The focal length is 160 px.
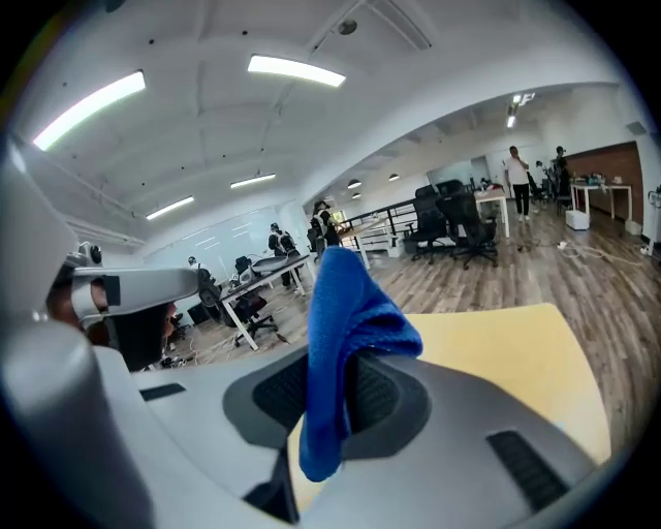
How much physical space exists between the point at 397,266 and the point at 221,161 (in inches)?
192.36

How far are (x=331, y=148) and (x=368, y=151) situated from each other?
116.2 cm

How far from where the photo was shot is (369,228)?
2.784m

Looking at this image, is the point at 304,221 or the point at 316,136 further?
the point at 304,221

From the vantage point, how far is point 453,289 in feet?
4.607

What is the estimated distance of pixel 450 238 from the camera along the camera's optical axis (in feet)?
5.570

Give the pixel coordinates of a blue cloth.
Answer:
(346, 340)

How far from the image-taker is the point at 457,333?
264 millimetres

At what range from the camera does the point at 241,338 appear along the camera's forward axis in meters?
2.064

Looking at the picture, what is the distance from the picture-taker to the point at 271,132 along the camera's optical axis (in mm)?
2953

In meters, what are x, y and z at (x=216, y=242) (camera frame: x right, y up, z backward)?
(-3.607, 0.760, -4.151)

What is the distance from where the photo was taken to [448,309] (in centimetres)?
120.7

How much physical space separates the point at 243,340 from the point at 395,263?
275.5cm

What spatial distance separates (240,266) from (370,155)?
4516 millimetres

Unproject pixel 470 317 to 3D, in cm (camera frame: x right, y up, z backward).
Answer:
(31.1, -11.5, -27.6)

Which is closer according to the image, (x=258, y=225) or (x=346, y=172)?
(x=346, y=172)

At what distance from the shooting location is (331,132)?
3.099 metres

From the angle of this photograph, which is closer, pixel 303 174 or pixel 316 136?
pixel 316 136
